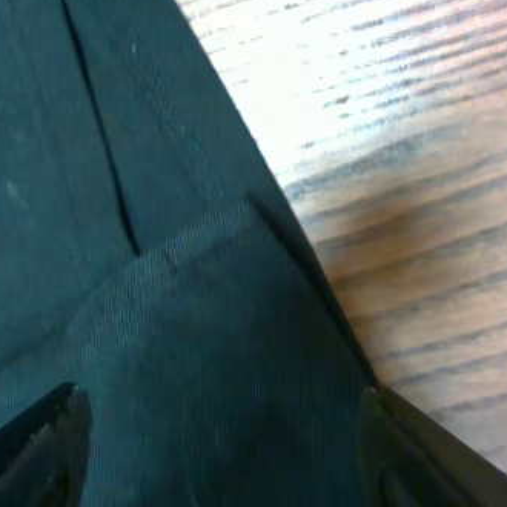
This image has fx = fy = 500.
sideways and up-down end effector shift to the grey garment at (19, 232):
left 5.9 centimeters; up 1.0 centimeters
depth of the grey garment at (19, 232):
14.5 centimeters
